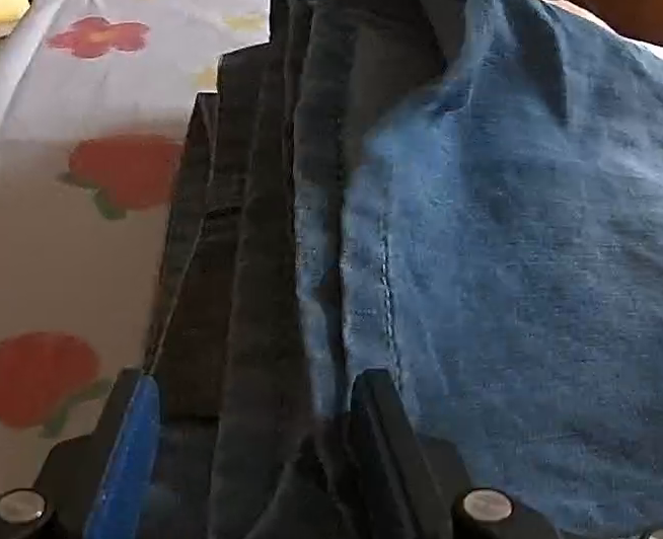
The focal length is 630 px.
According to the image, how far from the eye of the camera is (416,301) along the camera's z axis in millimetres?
148

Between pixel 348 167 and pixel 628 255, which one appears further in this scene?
pixel 628 255

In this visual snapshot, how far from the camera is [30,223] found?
196 millimetres

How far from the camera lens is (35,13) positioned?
0.313 meters

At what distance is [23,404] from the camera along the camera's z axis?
149 millimetres

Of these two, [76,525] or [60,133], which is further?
[60,133]

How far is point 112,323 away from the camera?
0.175 m

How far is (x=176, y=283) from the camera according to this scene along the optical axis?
0.184 m

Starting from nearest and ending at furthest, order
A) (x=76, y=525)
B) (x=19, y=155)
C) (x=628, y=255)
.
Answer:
(x=76, y=525) < (x=628, y=255) < (x=19, y=155)

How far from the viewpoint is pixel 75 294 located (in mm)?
180

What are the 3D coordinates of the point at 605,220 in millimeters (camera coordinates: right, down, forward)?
(94, -15, 199)

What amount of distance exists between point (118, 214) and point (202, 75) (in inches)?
4.33

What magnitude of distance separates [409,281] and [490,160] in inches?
2.60

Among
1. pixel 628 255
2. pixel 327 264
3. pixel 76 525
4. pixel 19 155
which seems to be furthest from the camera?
pixel 19 155

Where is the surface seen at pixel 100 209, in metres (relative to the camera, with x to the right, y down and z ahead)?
(-0.081, -0.021, 0.208)

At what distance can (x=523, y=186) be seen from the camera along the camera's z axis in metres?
0.194

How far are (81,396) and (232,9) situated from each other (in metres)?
0.279

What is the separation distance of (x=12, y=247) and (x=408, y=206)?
0.127m

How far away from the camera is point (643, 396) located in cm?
15.8

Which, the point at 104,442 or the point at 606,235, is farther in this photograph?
the point at 606,235

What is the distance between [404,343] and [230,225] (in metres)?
0.075

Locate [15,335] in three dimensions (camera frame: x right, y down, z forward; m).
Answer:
(-0.090, 0.020, 0.163)
